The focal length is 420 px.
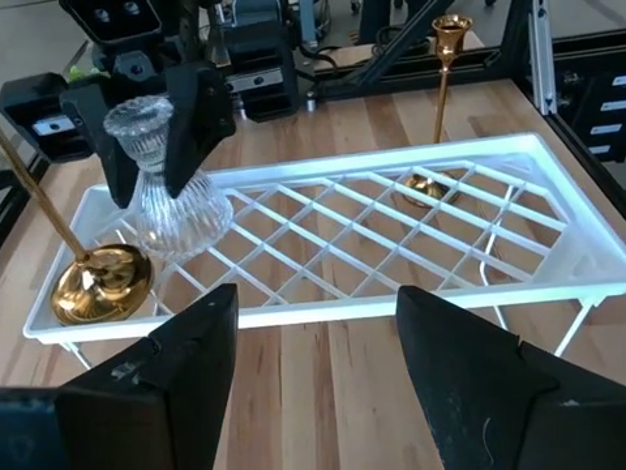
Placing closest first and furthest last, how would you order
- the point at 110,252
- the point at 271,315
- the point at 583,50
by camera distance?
the point at 271,315, the point at 110,252, the point at 583,50

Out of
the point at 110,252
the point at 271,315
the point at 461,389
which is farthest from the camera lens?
the point at 110,252

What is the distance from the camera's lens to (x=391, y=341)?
394mm

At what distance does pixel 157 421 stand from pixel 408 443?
0.325 meters

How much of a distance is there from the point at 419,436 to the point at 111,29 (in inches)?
14.19

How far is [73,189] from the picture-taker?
1.969ft

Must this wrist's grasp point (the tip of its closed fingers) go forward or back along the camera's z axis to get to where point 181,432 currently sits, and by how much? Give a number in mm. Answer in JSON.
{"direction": "back", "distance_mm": 47}

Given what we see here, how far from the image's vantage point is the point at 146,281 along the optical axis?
266 millimetres

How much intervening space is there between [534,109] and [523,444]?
66.6cm

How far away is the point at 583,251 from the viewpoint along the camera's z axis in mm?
268

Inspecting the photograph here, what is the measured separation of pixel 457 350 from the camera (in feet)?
0.259

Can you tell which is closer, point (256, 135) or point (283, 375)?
point (283, 375)

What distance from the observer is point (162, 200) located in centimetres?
26.4

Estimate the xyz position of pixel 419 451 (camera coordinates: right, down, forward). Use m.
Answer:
(0.081, 0.166, 0.328)

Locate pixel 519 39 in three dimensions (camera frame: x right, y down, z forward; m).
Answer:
(0.302, -0.287, 0.643)

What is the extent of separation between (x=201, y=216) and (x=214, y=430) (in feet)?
0.688

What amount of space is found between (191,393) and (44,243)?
22.53 inches

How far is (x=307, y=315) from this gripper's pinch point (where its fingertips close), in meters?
0.138

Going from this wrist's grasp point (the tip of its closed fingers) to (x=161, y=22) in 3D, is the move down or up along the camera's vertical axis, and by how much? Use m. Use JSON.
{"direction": "up", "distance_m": 0.150}

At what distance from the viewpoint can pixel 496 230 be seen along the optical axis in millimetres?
295

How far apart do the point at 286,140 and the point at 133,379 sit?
23.60 inches

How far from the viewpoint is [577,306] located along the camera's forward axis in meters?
0.400

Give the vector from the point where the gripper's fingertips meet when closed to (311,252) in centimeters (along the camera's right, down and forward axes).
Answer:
(-0.5, 0.0, 36.6)

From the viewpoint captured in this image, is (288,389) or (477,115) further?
(477,115)

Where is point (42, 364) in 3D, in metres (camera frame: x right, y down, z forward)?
(-0.274, 0.132, 0.404)

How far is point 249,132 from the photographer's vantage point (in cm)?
66.0

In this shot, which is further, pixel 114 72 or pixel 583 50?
pixel 583 50
